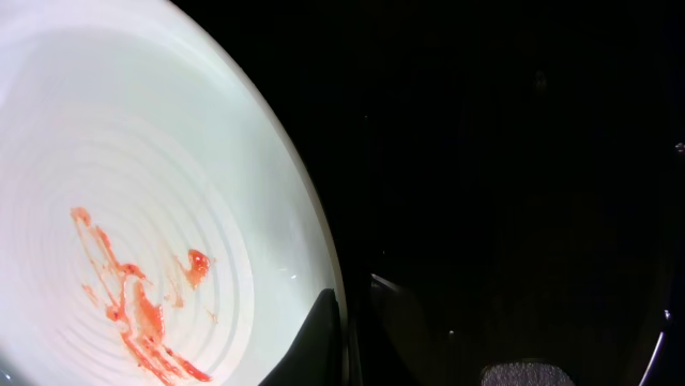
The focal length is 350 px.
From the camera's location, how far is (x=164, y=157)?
0.106 meters

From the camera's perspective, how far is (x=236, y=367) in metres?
0.118

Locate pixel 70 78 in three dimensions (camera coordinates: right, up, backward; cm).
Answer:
(-8.3, 3.5, -10.6)

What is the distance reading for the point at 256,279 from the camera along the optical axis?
108mm

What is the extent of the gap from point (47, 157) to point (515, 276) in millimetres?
155

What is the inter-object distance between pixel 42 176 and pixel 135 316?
0.057 meters

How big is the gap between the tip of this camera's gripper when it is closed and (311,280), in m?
0.015

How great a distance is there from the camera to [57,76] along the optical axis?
10.7 centimetres

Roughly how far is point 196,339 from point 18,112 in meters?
0.096

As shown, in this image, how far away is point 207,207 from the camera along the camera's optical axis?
4.15 inches

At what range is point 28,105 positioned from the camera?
0.370 feet

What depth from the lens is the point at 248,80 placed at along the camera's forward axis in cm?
10.1

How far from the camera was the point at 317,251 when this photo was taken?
103 millimetres

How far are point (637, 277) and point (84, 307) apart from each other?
181 mm

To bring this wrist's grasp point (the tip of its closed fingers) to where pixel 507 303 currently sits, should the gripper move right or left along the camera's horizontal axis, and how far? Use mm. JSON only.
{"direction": "right", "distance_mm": 52}

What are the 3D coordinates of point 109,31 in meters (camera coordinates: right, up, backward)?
(-0.066, 0.046, -0.098)

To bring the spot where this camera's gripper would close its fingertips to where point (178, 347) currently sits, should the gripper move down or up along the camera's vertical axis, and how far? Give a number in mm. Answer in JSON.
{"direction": "down", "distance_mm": 19}

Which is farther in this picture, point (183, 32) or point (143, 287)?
point (143, 287)

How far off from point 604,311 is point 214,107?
0.421 feet

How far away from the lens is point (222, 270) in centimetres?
10.9

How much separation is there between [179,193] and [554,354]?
0.127 metres

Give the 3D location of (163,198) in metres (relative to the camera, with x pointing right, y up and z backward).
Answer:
(-0.055, -0.002, -0.108)

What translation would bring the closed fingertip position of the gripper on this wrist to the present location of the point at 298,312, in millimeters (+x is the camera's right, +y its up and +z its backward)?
(-13, -2, -12)
